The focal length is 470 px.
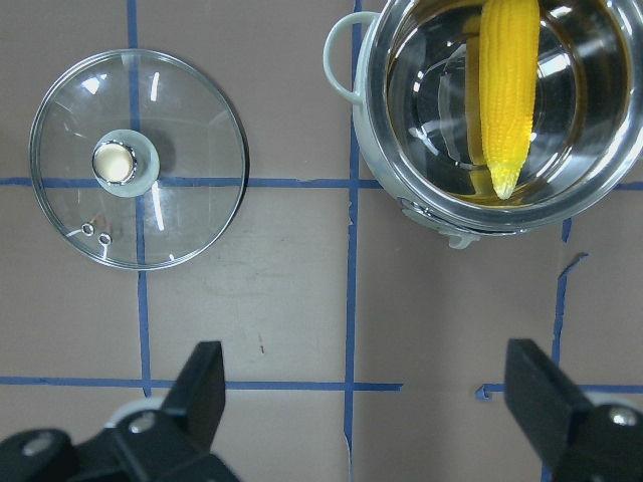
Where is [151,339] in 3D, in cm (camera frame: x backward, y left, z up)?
(-53.9, 20.5, -11.5)

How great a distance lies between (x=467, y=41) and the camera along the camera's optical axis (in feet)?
1.493

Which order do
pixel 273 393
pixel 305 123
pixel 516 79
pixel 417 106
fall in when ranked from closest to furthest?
pixel 516 79 → pixel 417 106 → pixel 305 123 → pixel 273 393

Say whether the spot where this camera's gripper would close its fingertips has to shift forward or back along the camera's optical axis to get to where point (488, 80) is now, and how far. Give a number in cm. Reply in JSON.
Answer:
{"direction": "forward", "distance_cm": 25.9}

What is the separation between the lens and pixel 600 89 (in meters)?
0.415

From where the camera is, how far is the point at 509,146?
0.416 meters

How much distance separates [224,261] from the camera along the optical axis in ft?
1.727

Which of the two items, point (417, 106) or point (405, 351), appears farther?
point (405, 351)

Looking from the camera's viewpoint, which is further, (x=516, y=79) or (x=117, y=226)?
(x=117, y=226)

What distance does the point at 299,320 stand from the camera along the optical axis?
0.534 metres

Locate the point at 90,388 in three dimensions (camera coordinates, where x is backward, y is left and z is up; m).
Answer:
(-0.547, 0.279, -0.174)

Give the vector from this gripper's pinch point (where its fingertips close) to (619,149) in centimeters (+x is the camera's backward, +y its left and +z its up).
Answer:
(-22.2, -22.4, 11.2)

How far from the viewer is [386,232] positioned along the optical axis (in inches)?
20.49

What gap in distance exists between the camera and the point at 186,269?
0.528 m

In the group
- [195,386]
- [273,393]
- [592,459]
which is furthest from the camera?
[273,393]

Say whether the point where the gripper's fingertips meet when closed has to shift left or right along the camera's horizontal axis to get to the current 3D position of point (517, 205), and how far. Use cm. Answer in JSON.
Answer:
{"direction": "right", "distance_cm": 14.7}

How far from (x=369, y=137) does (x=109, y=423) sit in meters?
0.450

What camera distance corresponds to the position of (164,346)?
0.540 meters

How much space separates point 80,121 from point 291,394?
0.384 metres

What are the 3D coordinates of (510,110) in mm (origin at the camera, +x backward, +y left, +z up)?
(-410, -158, 112)

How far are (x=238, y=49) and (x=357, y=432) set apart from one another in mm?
449

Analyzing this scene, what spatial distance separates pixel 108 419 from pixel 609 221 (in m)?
0.615

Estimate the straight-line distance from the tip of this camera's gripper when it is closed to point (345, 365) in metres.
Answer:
0.396

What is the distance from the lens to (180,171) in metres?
0.514

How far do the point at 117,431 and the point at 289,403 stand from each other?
1.560 ft

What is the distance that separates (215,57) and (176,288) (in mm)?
256

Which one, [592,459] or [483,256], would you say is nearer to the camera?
[592,459]
